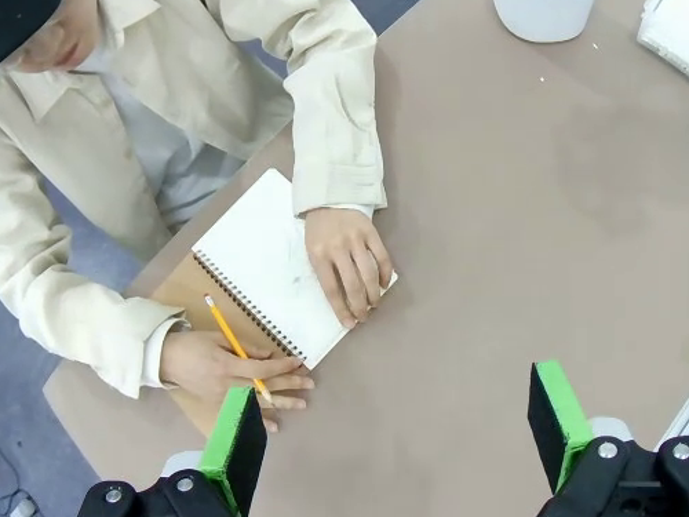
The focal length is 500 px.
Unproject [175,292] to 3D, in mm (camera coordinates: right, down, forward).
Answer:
(-203, 42, 575)

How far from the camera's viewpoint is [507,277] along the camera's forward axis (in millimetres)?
527

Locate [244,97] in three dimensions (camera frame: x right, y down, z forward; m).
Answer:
(-0.134, -0.214, 0.631)

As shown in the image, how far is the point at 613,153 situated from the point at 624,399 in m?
0.29

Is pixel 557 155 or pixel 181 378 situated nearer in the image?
pixel 181 378

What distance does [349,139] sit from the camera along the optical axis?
539 millimetres

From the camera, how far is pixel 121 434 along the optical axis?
540 millimetres

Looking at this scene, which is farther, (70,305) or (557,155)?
(557,155)

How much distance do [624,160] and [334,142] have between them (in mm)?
358

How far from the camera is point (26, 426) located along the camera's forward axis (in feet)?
4.71

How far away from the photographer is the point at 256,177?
1.979ft

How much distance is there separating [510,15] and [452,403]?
0.49 metres

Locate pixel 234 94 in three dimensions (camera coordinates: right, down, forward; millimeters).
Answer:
(-143, -211, 611)

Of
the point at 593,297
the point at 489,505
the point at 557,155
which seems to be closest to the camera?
the point at 489,505

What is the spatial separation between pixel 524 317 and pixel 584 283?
0.269ft

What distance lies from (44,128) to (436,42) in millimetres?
502

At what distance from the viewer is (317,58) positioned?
0.55m

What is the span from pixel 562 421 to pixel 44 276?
0.58 m

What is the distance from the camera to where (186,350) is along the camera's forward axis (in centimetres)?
50.7

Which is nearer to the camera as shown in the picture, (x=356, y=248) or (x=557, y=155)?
(x=356, y=248)

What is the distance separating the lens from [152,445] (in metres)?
0.53

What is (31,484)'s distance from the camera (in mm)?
1377

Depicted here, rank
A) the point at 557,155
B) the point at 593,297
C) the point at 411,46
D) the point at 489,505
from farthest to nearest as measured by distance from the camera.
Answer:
the point at 411,46
the point at 557,155
the point at 593,297
the point at 489,505
